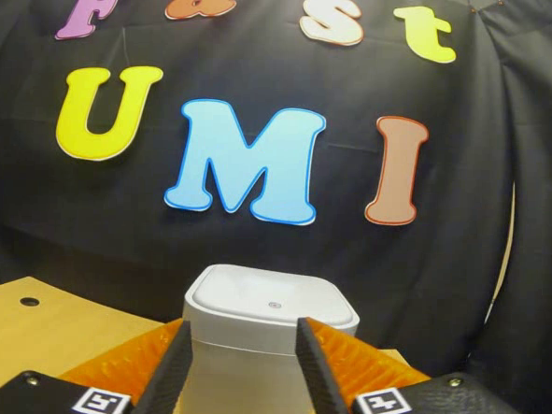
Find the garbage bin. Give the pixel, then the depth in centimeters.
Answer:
(269, 349), 26.2 centimeters

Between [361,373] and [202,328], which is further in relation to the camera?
[202,328]

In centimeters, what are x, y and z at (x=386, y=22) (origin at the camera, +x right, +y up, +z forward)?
(34.9, 61.3, 68.5)

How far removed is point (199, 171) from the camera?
655 mm

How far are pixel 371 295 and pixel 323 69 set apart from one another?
67.2cm

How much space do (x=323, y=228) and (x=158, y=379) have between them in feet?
2.042

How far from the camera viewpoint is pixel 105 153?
0.627 metres

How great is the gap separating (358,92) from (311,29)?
9.75 inches

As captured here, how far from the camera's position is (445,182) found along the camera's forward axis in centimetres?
70.9

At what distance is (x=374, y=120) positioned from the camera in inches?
26.61

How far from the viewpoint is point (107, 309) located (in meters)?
0.667

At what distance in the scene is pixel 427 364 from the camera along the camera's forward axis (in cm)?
70.6

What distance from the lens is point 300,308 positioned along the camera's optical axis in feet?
1.067

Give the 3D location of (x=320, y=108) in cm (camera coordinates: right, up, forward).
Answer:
(11.1, 26.3, 67.0)

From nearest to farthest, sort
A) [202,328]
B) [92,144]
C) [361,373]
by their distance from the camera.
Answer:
1. [361,373]
2. [202,328]
3. [92,144]

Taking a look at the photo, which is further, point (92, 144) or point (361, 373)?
point (92, 144)

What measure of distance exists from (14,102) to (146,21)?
49.4cm

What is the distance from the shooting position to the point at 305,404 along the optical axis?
27.3 centimetres
